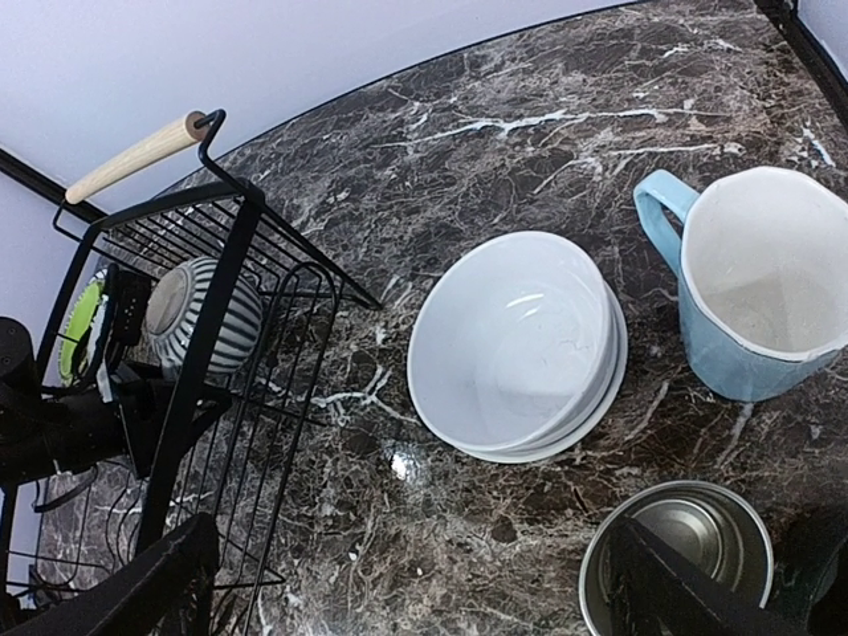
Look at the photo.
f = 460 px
The left/right displacement of the light-blue ceramic mug at pixel (758, 264) relative to the tool tip is 18 cm right.
Seen from the camera, the light-blue ceramic mug at pixel (758, 264) lies at a depth of 19 cm.
Seen from the hand camera, aiming at the light-blue ceramic mug at pixel (758, 264) calls for a shift up.
